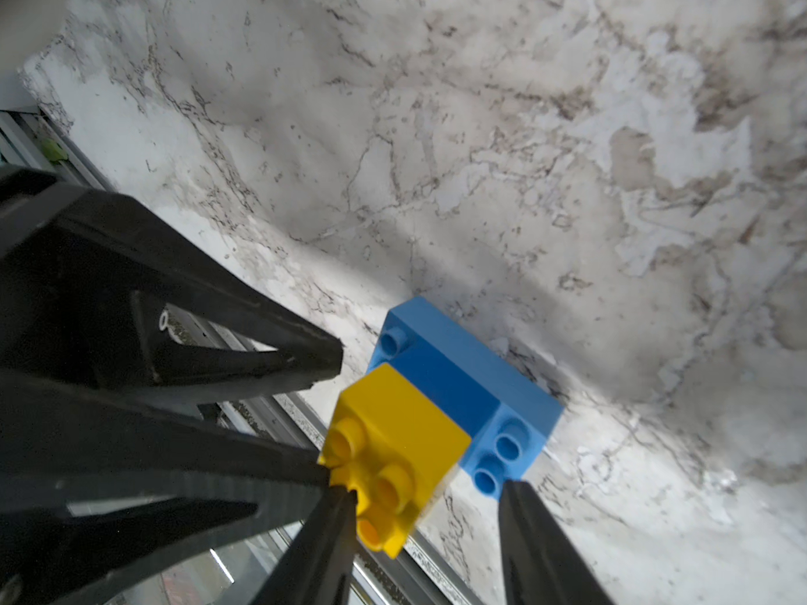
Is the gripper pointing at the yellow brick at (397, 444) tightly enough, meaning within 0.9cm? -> no
